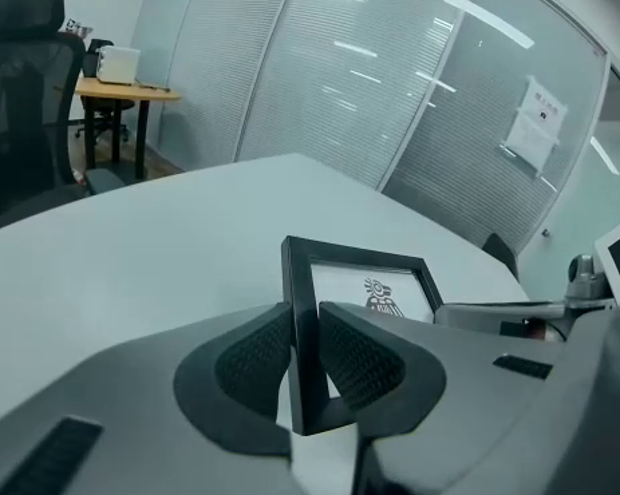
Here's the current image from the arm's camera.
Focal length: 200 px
Seen from the camera, the spot at (277, 214) lies at a depth of 384 mm.
The camera depth at the spot at (411, 157) is 1114 mm.
In camera coordinates, the spot at (472, 217) has a depth of 1159 mm.
The distance from the camera to the spot at (208, 185) is 354 mm.
